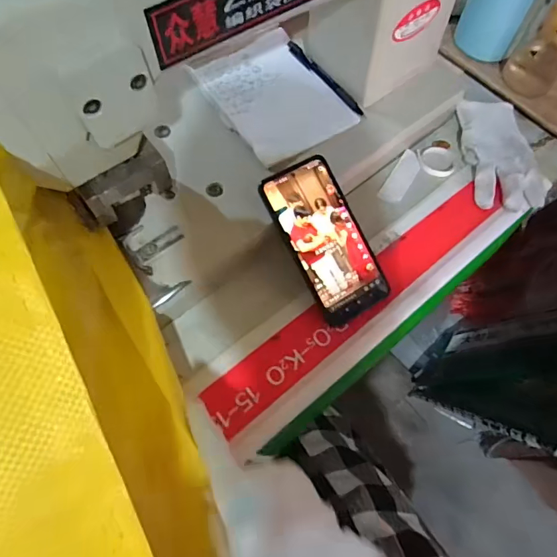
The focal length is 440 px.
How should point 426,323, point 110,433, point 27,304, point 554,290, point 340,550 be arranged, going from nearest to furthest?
point 27,304
point 340,550
point 110,433
point 554,290
point 426,323

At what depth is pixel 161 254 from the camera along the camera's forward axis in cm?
43.1

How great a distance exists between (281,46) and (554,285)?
0.873 metres

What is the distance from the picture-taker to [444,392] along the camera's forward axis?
107.0 centimetres

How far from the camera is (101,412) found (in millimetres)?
363

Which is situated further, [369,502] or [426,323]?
[426,323]

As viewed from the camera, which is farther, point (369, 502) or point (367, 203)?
point (367, 203)

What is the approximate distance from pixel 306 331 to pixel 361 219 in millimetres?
150

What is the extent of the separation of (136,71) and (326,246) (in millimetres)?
240

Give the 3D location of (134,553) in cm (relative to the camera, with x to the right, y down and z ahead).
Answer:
(-7.8, 14.9, 25.1)

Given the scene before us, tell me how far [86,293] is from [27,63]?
200 mm

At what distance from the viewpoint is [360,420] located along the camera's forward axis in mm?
1113

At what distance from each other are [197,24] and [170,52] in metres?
0.025

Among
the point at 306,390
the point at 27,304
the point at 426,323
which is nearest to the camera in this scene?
the point at 27,304

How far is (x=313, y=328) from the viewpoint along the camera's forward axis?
1.491 ft

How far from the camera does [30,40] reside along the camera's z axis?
235 millimetres

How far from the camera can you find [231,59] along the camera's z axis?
0.523 metres

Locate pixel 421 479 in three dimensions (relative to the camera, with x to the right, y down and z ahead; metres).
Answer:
(0.349, 0.487, 1.079)

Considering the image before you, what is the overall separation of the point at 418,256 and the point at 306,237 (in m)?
0.135

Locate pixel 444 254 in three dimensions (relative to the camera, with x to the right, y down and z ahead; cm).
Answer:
(18.8, -2.7, 48.6)

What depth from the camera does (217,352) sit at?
448 mm

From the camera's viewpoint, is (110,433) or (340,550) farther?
(110,433)

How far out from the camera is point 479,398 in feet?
3.175
